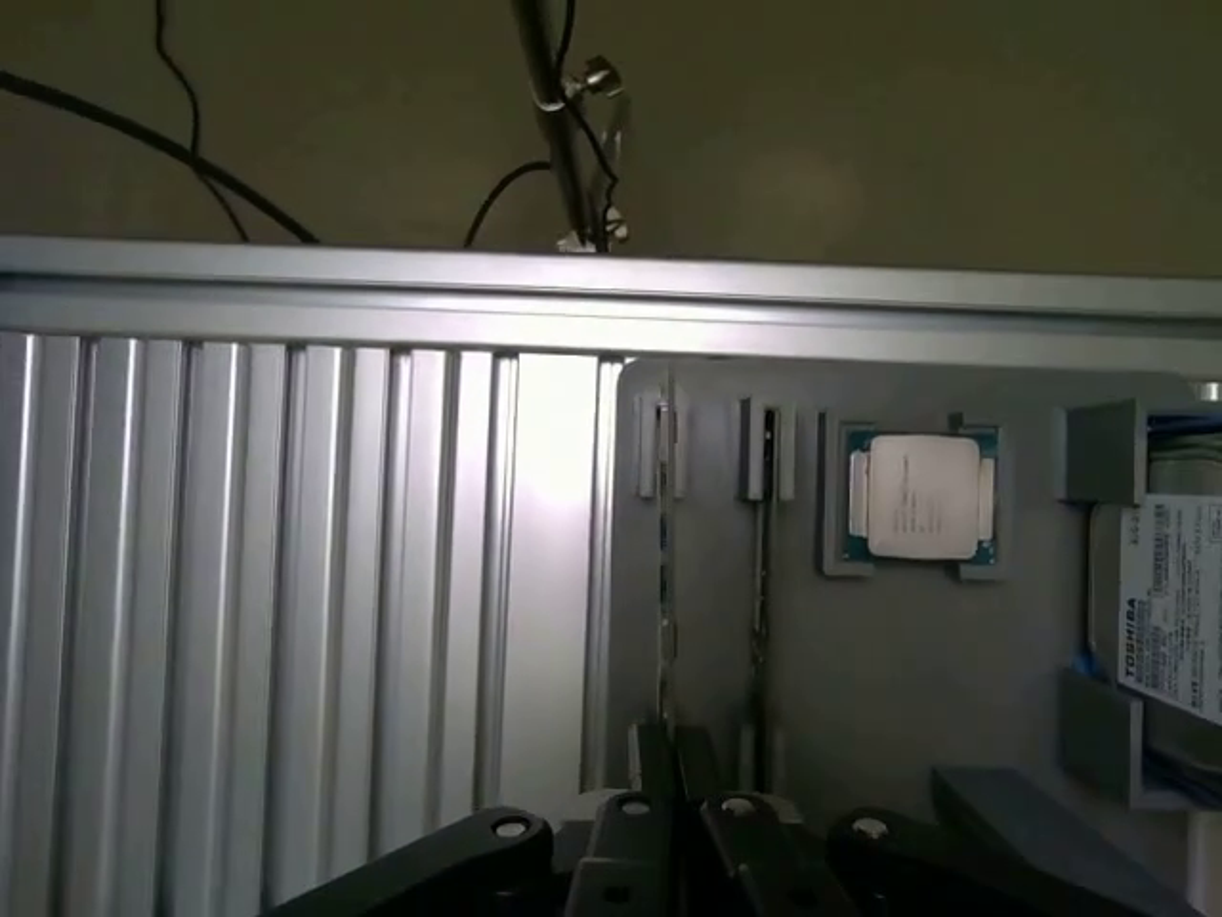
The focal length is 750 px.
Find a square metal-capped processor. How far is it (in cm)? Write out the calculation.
Position in the image: (923, 488)
Opposite edges: (923, 436), (923, 558)
Size in the image = 558 − 436 = 122 px
True size ≈ 4.1 cm
Distance = focal length × true size / size in the image = 750 × 4.1 / 122 = 25.2 cm
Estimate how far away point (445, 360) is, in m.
0.28
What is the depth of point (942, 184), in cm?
110.7
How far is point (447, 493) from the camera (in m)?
0.28
